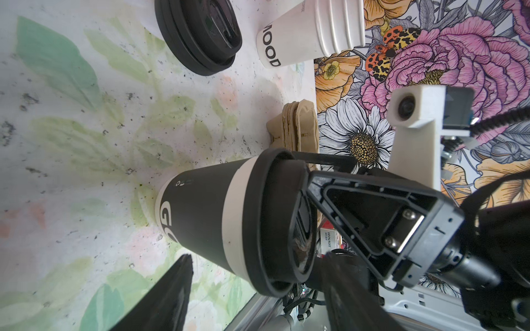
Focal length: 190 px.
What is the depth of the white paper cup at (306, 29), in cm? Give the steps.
Real size ≈ 16.2 cm
Endpoints: (256, 41), (363, 17)
Size in pixels = √((363 - 256)² + (41 - 17)²) = 110 px
Distance = focal length × real size / size in pixels = 190 × 16.2 / 110 = 28.0 cm
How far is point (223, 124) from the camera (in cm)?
24.3
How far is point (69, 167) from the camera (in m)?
0.120
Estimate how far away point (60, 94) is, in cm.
11.9
